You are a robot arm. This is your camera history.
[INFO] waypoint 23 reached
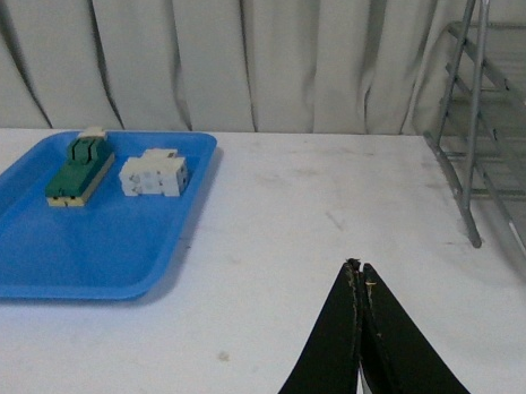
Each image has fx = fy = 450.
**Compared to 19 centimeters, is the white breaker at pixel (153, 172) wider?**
no

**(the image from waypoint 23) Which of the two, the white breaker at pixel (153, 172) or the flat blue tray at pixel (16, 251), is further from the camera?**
the white breaker

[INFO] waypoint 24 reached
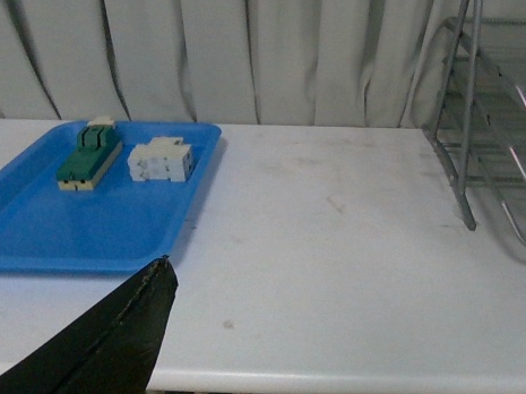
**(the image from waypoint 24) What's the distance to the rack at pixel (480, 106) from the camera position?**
53.7 centimeters

